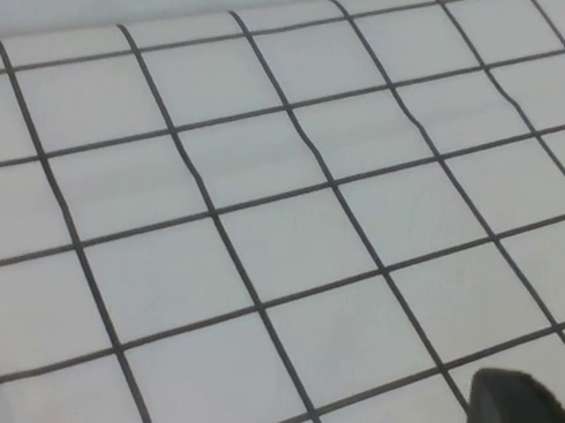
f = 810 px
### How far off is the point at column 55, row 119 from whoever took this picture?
29.9 centimeters.

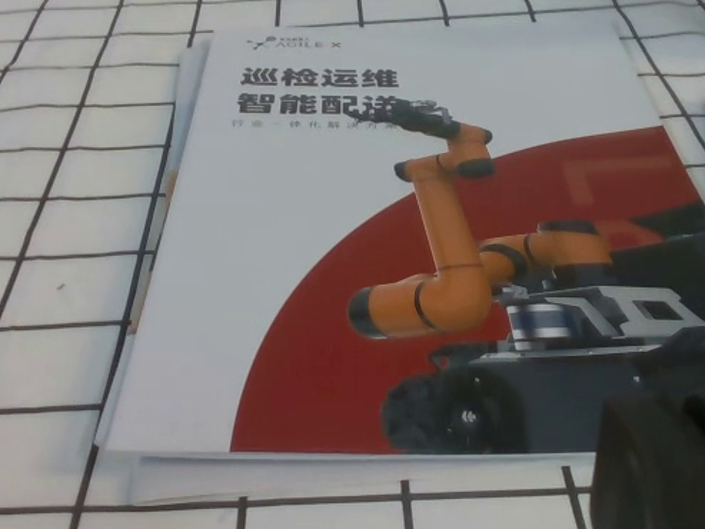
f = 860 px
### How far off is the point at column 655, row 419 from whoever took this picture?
10.3 centimeters.

